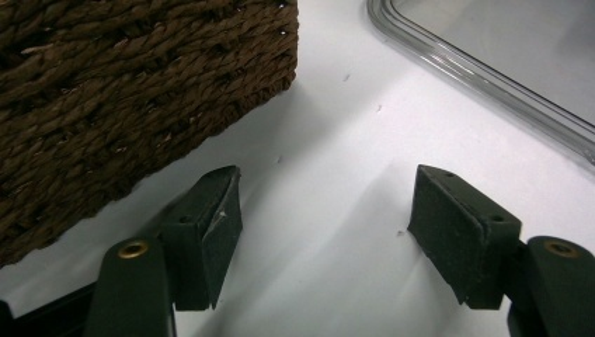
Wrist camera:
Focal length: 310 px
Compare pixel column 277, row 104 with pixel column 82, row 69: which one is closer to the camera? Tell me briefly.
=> Going with pixel column 82, row 69.
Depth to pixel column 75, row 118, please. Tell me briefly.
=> Roughly 3.1 in.
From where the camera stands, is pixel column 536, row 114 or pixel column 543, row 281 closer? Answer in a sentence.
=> Pixel column 543, row 281 is the nearer one.
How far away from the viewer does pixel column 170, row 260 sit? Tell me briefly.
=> Estimated at 2.5 in.
